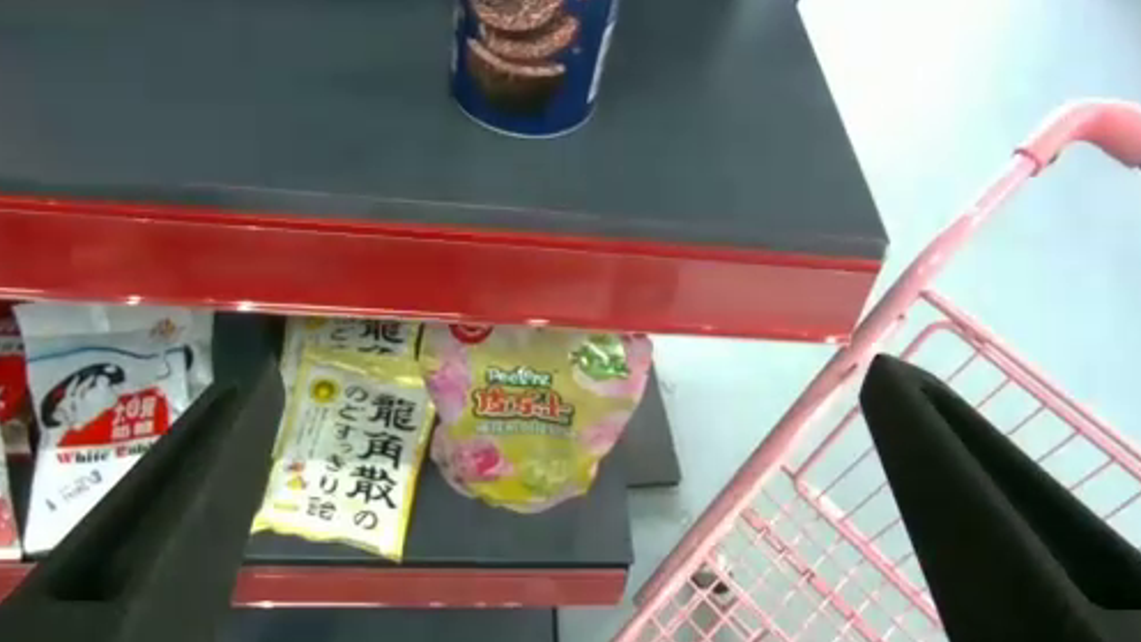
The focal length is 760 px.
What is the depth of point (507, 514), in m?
0.676
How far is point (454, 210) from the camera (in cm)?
28.7
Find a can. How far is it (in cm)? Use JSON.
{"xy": [530, 40], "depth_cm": 27.9}
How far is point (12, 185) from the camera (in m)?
0.268
